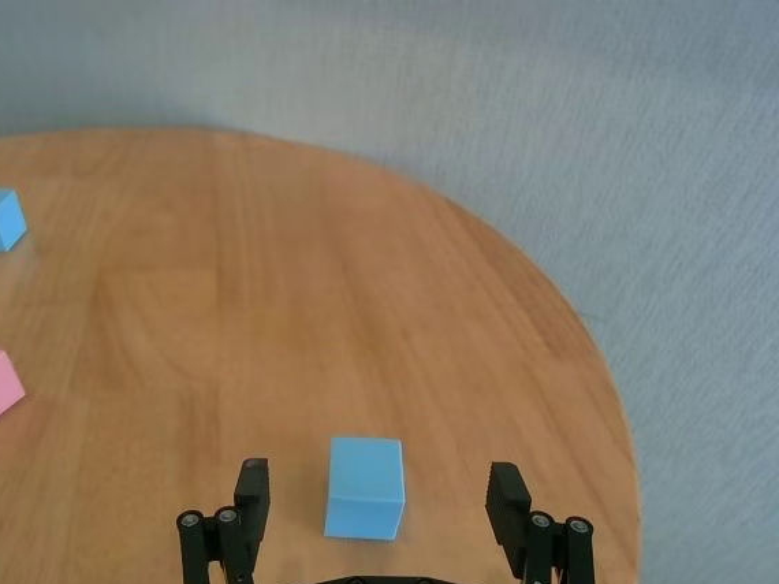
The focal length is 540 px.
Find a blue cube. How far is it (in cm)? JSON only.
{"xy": [366, 479], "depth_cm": 21.2}
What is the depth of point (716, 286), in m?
0.494
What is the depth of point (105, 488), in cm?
23.2
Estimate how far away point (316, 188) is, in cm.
46.1
